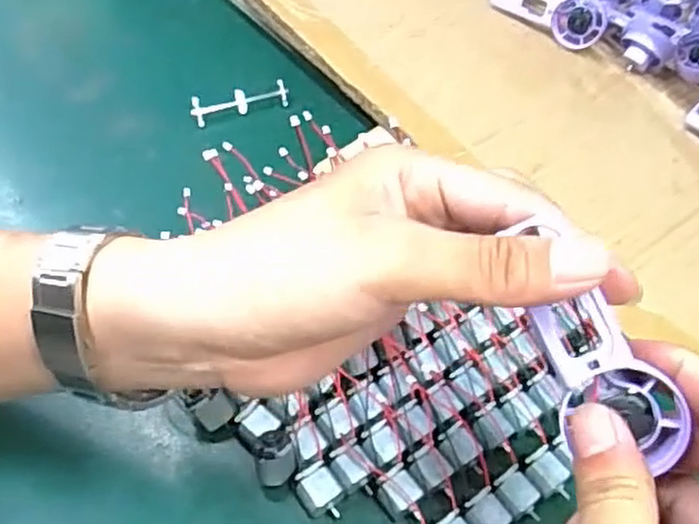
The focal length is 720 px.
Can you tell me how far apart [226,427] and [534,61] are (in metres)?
0.375

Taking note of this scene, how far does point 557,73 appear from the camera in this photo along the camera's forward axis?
56.6 centimetres

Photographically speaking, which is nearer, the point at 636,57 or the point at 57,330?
the point at 57,330

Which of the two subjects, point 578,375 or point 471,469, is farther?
point 471,469

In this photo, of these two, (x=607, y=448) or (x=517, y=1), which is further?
(x=517, y=1)

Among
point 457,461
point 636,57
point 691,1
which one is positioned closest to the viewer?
point 457,461

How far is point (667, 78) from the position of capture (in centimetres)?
57.8

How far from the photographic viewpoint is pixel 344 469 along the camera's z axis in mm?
357

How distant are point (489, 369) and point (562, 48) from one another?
1.010ft

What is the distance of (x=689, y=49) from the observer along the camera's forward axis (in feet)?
1.864

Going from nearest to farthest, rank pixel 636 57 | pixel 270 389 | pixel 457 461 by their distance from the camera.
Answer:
pixel 270 389
pixel 457 461
pixel 636 57

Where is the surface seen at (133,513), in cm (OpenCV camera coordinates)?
(-10.7, 12.4, 35.6)

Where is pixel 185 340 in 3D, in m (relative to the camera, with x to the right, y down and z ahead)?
(-0.053, 0.025, 0.231)

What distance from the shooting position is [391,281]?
20.9 cm

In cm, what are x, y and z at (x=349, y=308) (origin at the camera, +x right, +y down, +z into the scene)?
(0.0, 1.4, 21.4)

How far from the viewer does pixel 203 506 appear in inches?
14.22

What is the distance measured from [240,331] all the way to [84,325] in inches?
2.39

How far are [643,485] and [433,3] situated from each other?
0.467 metres

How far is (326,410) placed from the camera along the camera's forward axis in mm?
374

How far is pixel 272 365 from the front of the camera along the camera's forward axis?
0.790ft

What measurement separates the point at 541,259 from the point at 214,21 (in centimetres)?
47.3

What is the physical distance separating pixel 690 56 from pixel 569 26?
0.095 metres

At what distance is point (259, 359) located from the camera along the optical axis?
237mm
